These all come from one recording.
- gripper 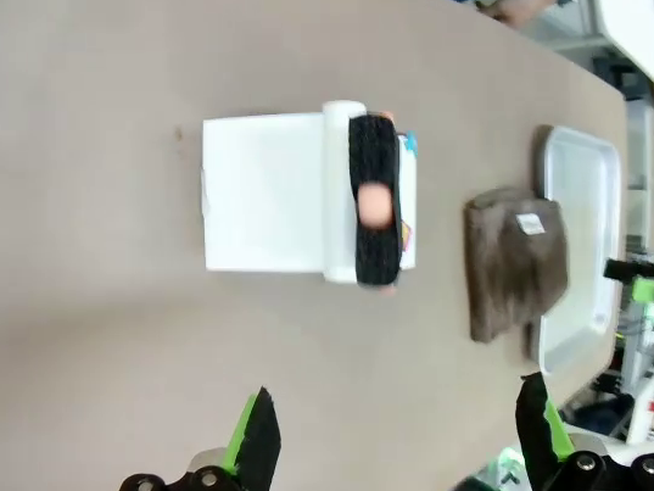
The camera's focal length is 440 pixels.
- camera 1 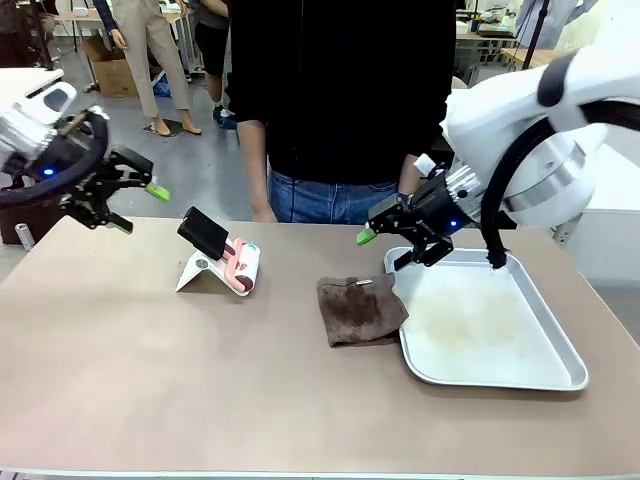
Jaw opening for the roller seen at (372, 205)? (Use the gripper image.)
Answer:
Something like 2.0 cm.
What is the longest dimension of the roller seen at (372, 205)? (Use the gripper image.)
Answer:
That's around 7.8 cm.
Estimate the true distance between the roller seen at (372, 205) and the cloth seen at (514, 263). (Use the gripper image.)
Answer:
Best guess: 34.5 cm.
